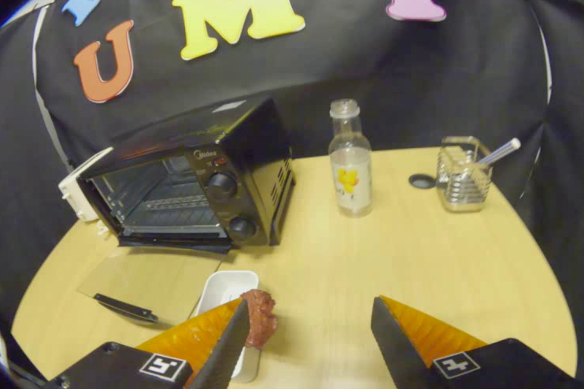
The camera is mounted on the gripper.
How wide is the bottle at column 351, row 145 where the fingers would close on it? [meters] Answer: Just about 0.058 meters.
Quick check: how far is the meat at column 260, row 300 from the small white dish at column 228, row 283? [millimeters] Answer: Estimated: 109 millimeters.
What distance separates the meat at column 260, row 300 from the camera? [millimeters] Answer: Close to 194 millimeters.
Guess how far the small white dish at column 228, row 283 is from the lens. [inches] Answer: Looks like 11.2 inches.
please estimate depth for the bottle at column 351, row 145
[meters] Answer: 0.333 meters from the camera.
